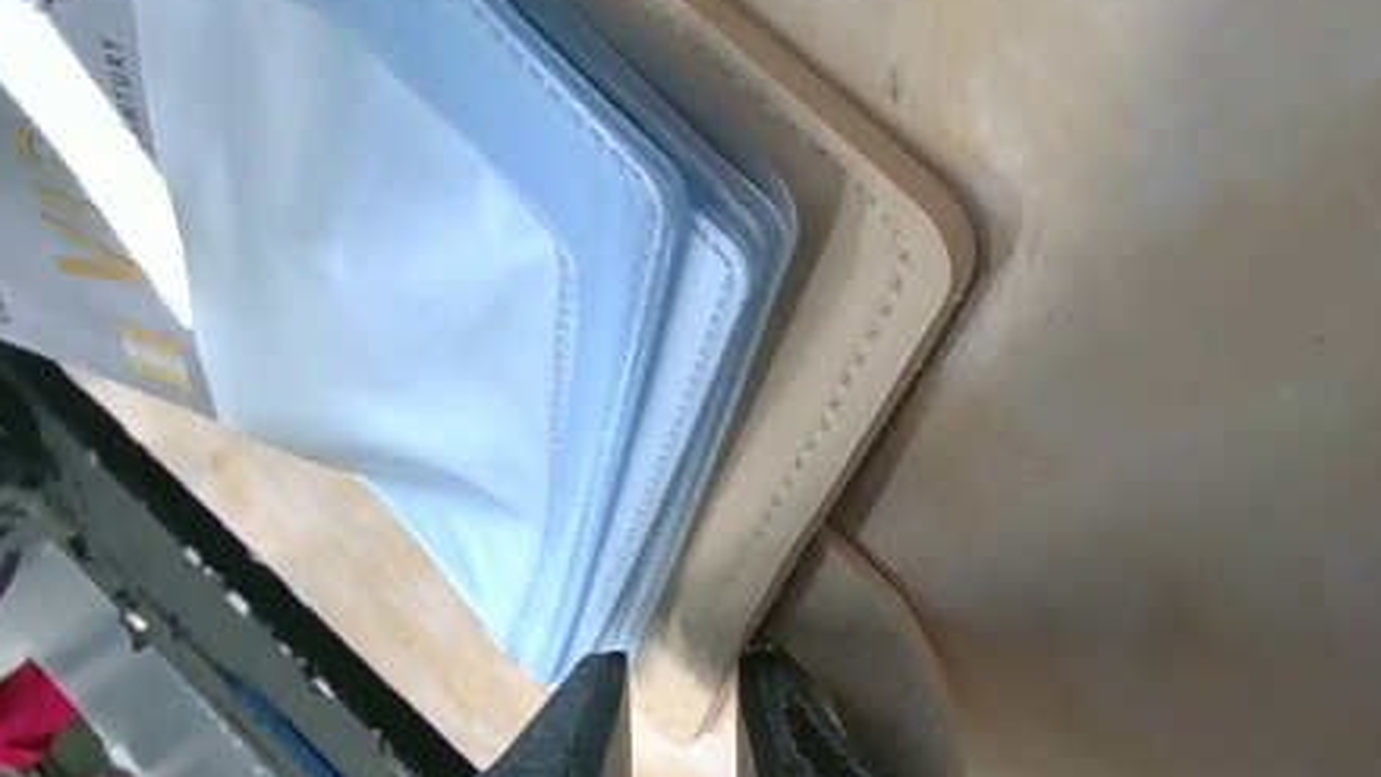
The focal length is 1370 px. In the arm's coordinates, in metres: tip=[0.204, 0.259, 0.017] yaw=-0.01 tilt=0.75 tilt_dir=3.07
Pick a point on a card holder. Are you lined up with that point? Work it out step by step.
Card holder: at (863, 262)
Going straight down, the gripper lands at: (685, 678)
Error right in the image ≈ 0.015 m
Error up in the image ≈ 0.064 m
Image right, in the arm's axes = (cos(yaw), sin(yaw)) = (cos(-0.01), sin(-0.01)) = (1.000, -0.010)
Image up, in the arm's axes = (-sin(yaw), cos(yaw)) = (0.010, 1.000)
Move = error right * image right + error up * image up = 0.015 * (1.000, -0.010) + 0.064 * (0.010, 1.000) = (0.016, 0.064) m
New position = tip + move = (0.204, 0.259) + (0.016, 0.064) = (0.220, 0.323) m
Distance to move = sqrt(0.016^2 + 0.064^2) = 0.066 m
Lined up (within 0.02 m)? 0.066 >= 0.02, so no
